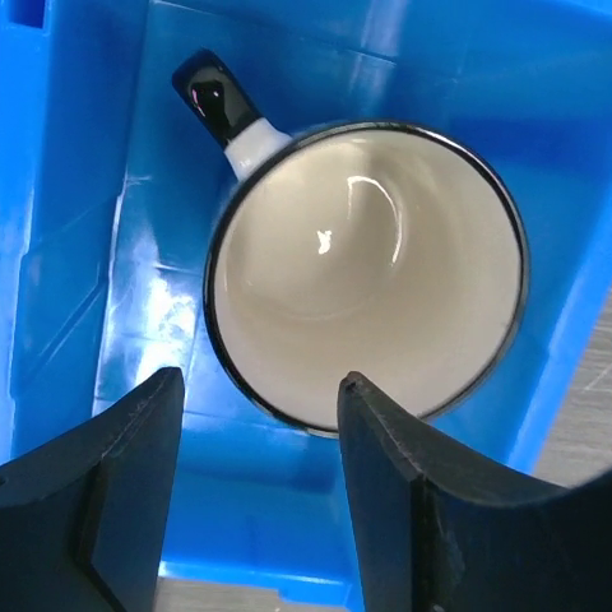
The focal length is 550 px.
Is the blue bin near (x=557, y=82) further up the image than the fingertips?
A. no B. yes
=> B.
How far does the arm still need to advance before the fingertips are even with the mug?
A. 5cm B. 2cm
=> A.
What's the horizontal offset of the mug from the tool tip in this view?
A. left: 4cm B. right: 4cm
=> B.
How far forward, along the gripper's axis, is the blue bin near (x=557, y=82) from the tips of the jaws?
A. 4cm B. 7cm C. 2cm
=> B.
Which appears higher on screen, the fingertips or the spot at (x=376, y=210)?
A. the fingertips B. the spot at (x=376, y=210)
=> B.
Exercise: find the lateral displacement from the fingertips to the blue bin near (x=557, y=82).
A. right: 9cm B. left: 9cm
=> A.
